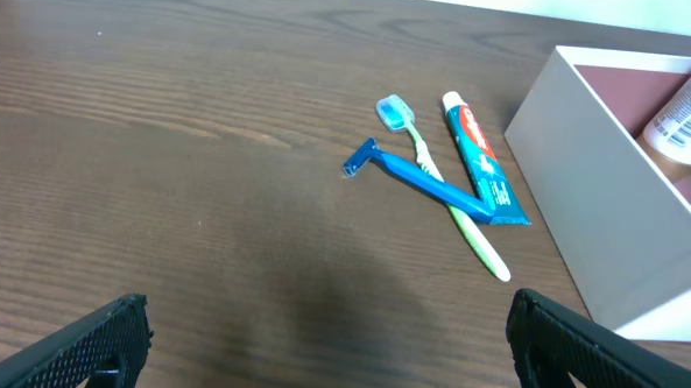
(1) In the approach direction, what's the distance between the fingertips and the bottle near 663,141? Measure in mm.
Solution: 221
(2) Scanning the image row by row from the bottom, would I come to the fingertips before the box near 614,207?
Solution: yes
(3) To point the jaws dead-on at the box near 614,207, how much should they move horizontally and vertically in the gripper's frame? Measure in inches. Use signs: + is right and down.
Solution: (6.8, 1.6)
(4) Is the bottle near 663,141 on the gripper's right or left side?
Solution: right
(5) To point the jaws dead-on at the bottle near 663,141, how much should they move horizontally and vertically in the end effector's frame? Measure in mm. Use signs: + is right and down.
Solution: (282, 36)
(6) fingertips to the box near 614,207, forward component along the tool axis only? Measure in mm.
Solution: 120
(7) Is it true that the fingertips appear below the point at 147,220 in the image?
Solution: yes
